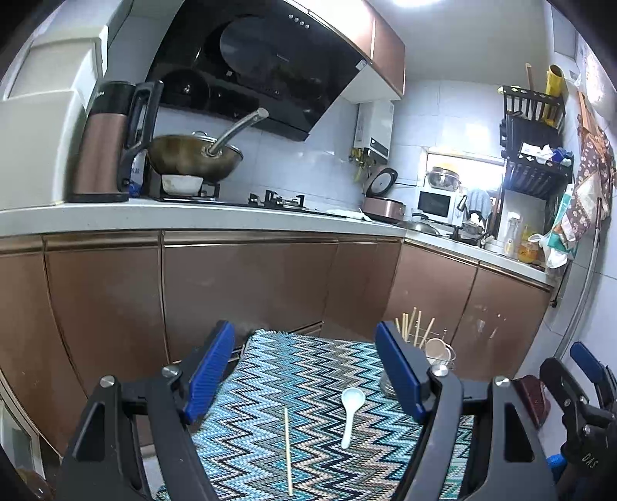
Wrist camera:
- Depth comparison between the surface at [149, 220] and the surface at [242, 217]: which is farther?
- Probably the surface at [242, 217].
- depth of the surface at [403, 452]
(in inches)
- Depth: 11.6 inches.
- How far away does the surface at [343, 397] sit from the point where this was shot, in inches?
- About 16.8 inches.
